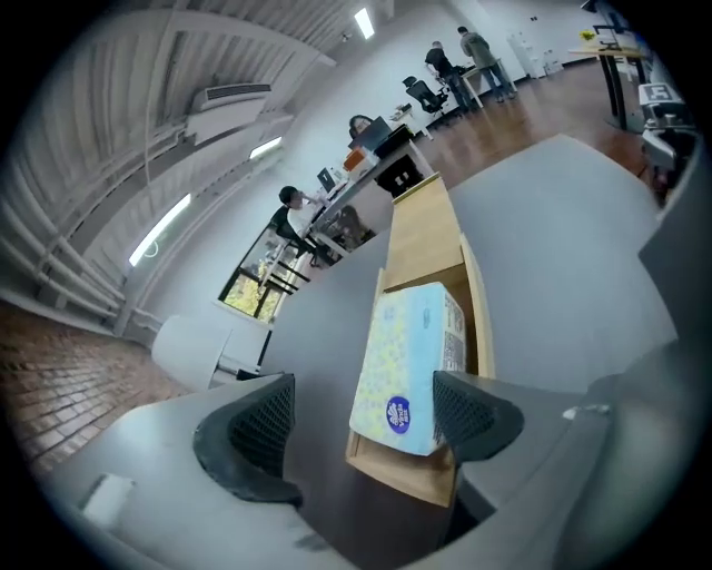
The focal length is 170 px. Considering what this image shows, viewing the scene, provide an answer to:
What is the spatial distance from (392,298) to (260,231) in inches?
174.89

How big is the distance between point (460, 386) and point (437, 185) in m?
0.298

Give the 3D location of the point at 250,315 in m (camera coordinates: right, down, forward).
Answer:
(-2.226, 0.597, 3.114)

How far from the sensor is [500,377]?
12.7 centimetres

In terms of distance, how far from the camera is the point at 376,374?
5.49 inches

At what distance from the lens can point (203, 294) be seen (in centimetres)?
245.8

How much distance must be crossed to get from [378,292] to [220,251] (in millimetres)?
3974

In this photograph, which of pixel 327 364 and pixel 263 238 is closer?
pixel 327 364

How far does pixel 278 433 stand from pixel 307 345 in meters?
0.410

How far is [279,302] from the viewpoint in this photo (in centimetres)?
371.4

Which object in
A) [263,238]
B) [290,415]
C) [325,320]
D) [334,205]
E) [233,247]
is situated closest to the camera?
[290,415]

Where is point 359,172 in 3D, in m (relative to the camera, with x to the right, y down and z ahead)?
(0.010, -0.795, 1.030)

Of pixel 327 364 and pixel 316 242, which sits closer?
pixel 327 364

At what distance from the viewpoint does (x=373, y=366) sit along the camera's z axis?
0.146 m

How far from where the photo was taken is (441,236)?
184 millimetres

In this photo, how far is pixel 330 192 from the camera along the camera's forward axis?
1.418m

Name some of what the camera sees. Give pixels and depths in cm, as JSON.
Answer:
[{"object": "pale blue tissue pack", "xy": [411, 355], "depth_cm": 12.5}]

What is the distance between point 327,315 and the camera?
1.464 feet
